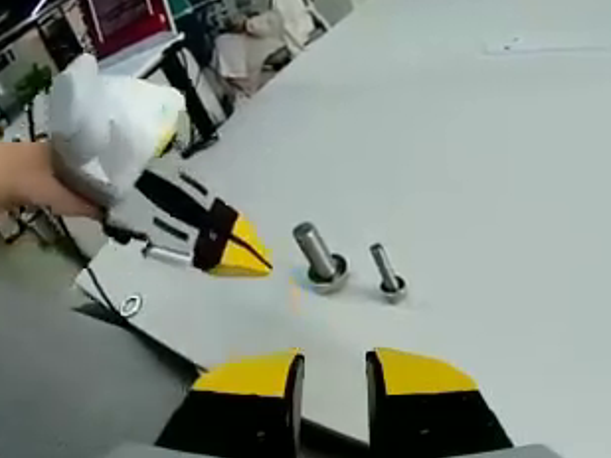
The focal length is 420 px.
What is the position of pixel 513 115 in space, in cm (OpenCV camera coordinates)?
(24.6, -12.9, 43.7)

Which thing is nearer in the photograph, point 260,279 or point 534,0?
point 260,279

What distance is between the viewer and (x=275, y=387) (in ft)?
0.314

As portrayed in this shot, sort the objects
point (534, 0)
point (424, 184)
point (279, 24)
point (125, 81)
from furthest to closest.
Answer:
1. point (279, 24)
2. point (534, 0)
3. point (424, 184)
4. point (125, 81)

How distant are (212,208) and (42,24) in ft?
18.869

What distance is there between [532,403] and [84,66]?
13.19 inches

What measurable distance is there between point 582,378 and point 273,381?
0.229 m

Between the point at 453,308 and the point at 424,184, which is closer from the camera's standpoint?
the point at 453,308

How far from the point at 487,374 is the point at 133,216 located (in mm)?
258

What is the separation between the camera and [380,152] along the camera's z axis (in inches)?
19.41

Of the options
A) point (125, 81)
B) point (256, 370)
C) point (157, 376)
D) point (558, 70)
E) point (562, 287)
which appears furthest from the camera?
point (558, 70)

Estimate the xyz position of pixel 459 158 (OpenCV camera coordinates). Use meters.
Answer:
(0.167, -0.073, 0.426)

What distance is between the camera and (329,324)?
0.343 meters

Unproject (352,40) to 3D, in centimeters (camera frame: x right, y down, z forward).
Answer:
(10.5, -41.8, 85.6)

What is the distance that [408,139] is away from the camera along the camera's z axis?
1.610 ft

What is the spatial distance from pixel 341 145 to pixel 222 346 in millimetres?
306

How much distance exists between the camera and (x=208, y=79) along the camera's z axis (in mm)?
2424

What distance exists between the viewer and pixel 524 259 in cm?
30.3

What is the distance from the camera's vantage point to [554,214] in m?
0.319

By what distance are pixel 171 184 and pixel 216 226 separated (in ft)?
0.149

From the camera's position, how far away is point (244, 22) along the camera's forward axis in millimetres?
2280

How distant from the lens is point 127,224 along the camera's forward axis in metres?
0.253

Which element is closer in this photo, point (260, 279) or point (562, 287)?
point (562, 287)
